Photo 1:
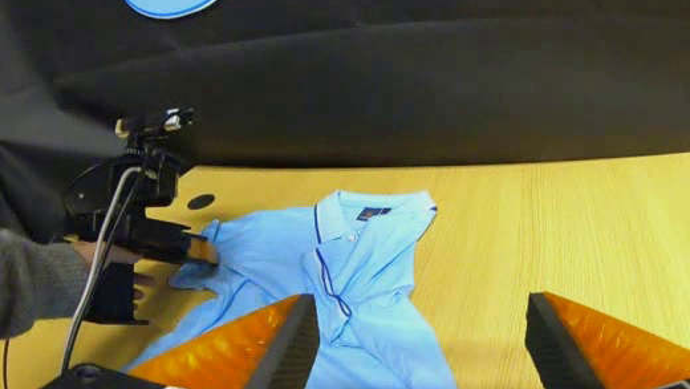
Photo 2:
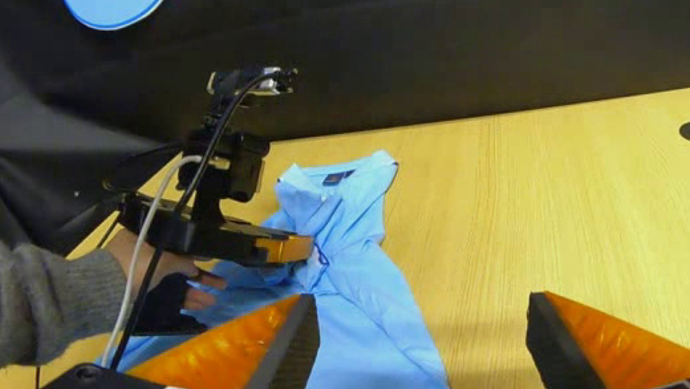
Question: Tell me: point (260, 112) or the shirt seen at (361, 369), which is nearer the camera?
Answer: shirt seen at (361, 369)

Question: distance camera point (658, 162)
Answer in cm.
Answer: 38.0

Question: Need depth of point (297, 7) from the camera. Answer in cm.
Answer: 53.5

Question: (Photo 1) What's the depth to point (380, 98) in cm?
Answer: 57.0

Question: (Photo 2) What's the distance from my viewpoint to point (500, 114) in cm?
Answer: 60.2

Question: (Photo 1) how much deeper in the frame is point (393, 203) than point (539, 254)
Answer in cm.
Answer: 17.3

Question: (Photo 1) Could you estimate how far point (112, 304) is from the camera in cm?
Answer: 36.1

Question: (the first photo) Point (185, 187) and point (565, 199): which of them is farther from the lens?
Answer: point (185, 187)

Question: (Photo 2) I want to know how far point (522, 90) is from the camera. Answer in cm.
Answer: 55.7

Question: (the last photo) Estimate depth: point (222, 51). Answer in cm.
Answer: 62.7

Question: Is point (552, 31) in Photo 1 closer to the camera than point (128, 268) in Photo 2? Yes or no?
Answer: No.

